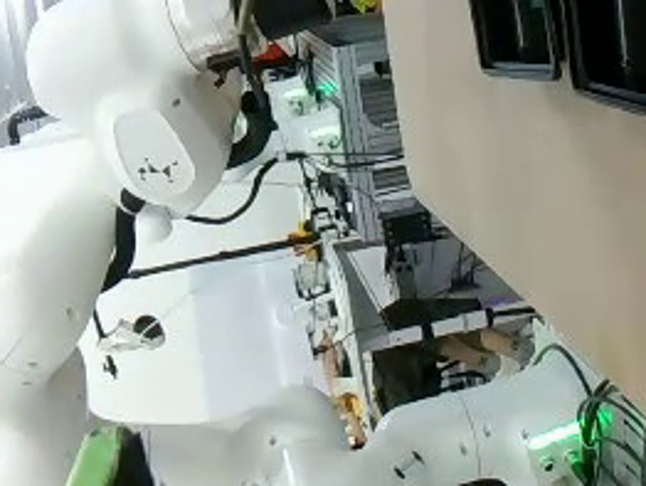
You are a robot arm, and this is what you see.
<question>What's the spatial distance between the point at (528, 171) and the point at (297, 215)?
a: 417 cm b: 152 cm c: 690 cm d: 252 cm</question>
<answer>d</answer>
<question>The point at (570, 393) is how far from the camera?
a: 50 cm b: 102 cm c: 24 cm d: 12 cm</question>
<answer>b</answer>
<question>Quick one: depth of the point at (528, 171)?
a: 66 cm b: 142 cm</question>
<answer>a</answer>
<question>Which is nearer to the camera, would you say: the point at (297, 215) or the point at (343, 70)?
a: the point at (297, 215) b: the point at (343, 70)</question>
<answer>b</answer>
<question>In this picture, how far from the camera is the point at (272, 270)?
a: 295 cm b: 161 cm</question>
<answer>a</answer>
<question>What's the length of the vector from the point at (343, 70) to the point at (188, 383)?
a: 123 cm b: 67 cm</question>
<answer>a</answer>
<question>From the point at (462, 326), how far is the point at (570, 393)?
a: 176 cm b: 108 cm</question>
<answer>a</answer>
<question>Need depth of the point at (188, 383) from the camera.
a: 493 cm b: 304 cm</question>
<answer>b</answer>
